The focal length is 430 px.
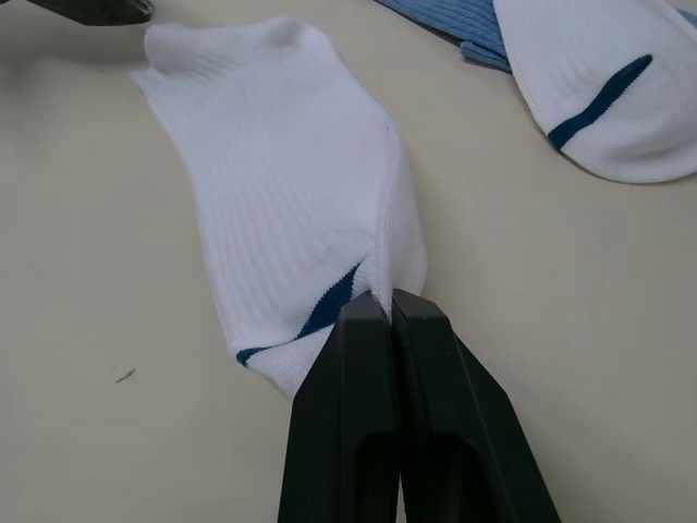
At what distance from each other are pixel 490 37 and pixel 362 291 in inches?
6.04

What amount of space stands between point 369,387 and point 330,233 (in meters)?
0.071

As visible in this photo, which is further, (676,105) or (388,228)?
(676,105)

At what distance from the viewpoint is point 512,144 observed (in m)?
0.166

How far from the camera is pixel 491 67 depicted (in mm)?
194

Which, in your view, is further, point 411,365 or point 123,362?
point 123,362

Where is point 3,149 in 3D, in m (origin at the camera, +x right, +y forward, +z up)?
(-0.150, 0.183, 0.049)

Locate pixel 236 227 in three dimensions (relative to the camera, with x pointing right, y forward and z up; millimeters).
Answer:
(-38, 146, 12)

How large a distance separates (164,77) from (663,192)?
0.213 meters

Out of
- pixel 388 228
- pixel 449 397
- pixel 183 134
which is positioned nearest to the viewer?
pixel 449 397

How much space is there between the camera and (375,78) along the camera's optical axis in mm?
194

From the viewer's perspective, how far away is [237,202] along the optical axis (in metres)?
0.152

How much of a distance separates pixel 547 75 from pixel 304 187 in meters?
0.110

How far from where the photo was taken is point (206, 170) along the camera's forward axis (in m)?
0.165

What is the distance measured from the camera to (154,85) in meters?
0.198

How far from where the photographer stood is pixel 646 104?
15.3 cm

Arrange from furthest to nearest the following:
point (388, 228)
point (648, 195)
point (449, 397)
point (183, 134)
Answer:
point (183, 134) > point (648, 195) > point (388, 228) > point (449, 397)

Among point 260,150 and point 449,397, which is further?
point 260,150

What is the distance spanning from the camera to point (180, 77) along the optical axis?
7.68 inches

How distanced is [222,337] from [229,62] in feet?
0.431

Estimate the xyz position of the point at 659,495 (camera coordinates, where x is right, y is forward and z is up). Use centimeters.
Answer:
(7.4, 10.1, -5.6)

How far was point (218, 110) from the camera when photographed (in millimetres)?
181
